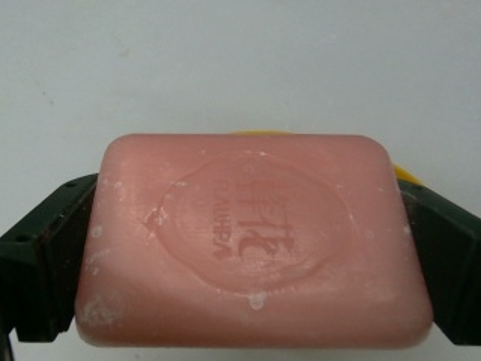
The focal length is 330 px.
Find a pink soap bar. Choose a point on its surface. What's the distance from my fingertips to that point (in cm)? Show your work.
Where the fingertips would meet: at (237, 199), depth ≈ 11.2 cm
Pink soap bar: at (250, 251), depth ≈ 6.8 cm
Ahead = object depth - fingertip depth = 6.8 - 11.2 = -4.4 cm
Right of the fingertips ≈ -0.1 cm
Down from the fingertips ≈ 0.8 cm
Straight-line distance = √(ahead² + right² + down²) = √((-4.4)² + (-0.1)² + 0.8²) = 4.5 cm
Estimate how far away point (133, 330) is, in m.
0.064
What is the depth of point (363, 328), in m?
0.063
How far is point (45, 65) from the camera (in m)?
0.279
